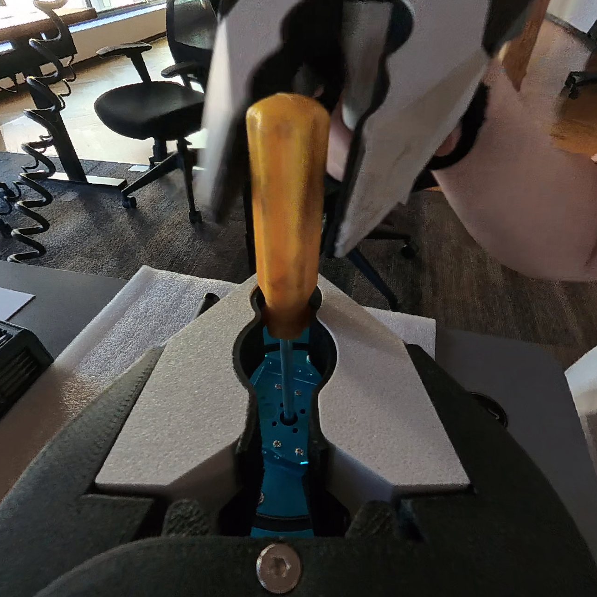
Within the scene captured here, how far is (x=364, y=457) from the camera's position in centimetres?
6.8

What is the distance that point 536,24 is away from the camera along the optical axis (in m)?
2.767

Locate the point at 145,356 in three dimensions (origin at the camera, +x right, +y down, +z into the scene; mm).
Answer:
(-38, 15, 92)

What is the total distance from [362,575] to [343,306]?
0.234ft

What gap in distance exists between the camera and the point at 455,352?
0.294 m

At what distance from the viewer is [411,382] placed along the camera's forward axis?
3.32 inches

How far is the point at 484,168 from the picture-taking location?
23.2 centimetres

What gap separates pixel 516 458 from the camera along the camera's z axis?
6.8 cm

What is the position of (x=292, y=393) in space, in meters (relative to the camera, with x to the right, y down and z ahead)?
(-0.003, 0.041, 0.157)

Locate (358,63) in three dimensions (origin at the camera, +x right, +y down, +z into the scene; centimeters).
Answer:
(2.2, -8.6, 14.2)

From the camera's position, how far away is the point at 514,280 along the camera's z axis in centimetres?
143.9

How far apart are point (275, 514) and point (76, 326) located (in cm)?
26.4

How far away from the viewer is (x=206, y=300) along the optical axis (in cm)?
32.2

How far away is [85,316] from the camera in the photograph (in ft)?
1.078
